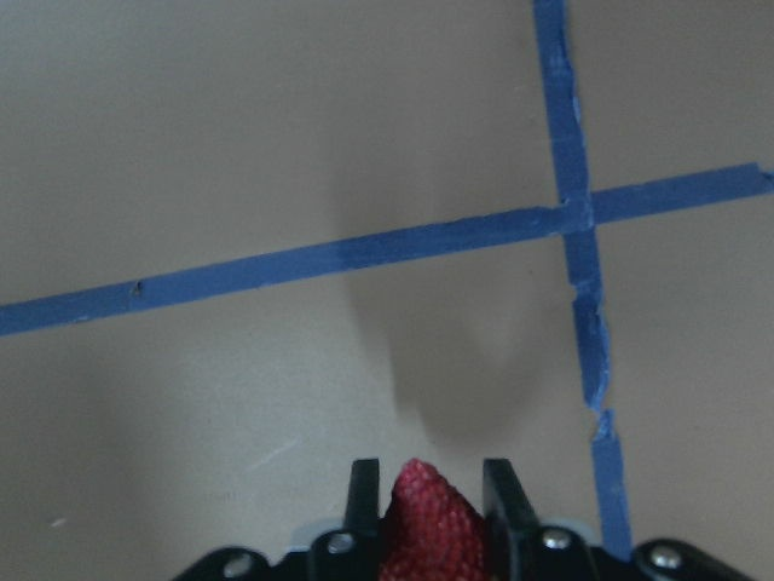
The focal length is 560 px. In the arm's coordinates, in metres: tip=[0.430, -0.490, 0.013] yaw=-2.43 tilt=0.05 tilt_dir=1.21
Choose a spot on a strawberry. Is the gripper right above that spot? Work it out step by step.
Strawberry: at (431, 527)
Going straight down, the gripper lands at: (431, 494)
Gap right in the picture ≈ 0.000 m
Gap up in the picture ≈ 0.004 m
Picture right, in the arm's axes = (cos(yaw), sin(yaw)) = (cos(-2.43), sin(-2.43)) = (-0.757, -0.653)
Picture up, in the arm's axes = (-sin(yaw), cos(yaw)) = (0.653, -0.757)
Move = gap right × picture right + gap up × picture up = 0.000 × (-0.757, -0.653) + 0.004 × (0.653, -0.757) = (0.003, -0.003) m
Target = tip + move = (0.430, -0.490) + (0.003, -0.003) = (0.433, -0.493) m
Distance to move = √(0.003² + (-0.003)²) = 0.004 m
Lined up (within 0.02 m)? 0.004 < 0.02, so yes
